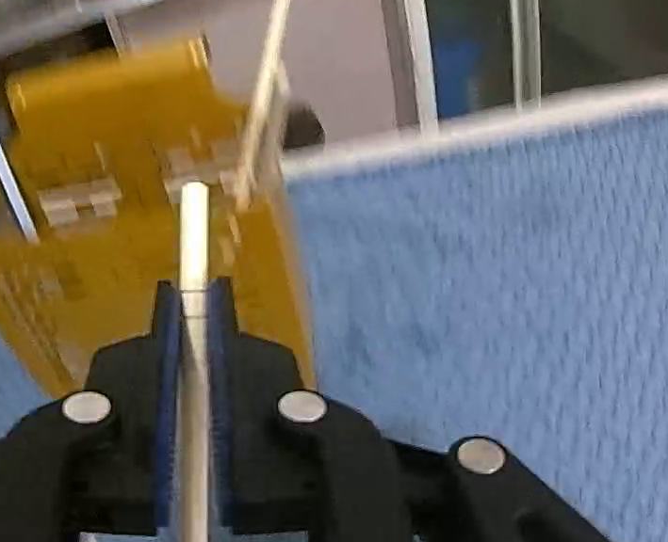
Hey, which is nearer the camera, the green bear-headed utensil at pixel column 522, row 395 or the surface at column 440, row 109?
Not visible
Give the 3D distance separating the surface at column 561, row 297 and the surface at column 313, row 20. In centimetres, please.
99.7 cm
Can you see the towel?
Yes
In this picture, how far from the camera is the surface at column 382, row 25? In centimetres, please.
121.7 cm
